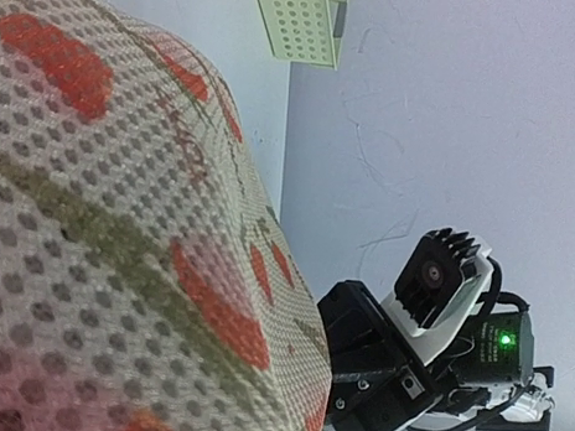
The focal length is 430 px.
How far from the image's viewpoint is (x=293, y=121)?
68.4cm

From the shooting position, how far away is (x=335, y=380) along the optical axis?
0.217 m

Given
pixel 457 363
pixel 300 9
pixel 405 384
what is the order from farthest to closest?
pixel 300 9, pixel 457 363, pixel 405 384

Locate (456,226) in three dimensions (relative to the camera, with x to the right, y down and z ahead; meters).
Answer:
(0.281, 0.016, 0.667)

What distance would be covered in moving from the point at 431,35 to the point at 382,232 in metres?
0.334

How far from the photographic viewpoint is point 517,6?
22.10 inches

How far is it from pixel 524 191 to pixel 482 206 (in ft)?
0.258

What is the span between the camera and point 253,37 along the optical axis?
45.0cm

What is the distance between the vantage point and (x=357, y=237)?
27.98 inches

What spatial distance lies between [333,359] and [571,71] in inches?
25.27

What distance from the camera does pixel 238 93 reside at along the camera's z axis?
0.433 m

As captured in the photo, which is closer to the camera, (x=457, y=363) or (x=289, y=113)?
(x=457, y=363)

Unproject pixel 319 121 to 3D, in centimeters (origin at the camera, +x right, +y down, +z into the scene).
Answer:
(5.2, -15.1, 67.6)

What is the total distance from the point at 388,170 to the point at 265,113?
24.3 centimetres

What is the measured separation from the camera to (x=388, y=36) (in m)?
0.621

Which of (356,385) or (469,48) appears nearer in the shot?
(356,385)

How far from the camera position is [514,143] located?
2.014 feet

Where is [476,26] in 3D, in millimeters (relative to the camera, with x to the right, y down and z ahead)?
(304, -301, 586)

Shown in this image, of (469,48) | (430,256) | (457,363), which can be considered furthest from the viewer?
(469,48)

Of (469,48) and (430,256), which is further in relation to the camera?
(469,48)

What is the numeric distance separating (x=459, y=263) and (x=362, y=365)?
0.254ft

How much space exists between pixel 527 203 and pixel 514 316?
0.437 metres

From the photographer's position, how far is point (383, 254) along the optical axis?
27.88 inches
